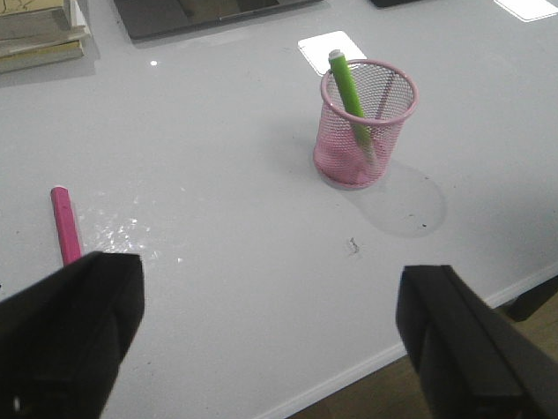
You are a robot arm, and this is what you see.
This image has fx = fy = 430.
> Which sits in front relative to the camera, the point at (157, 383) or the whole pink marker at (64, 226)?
the point at (157, 383)
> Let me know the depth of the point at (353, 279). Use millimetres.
approx. 395 mm
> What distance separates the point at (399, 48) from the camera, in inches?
approx. 23.4 in
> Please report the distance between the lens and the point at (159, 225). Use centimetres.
approx. 41.6 cm
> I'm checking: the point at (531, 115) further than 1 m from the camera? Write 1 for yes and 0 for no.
0
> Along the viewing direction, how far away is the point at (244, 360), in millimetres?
approx. 351 mm
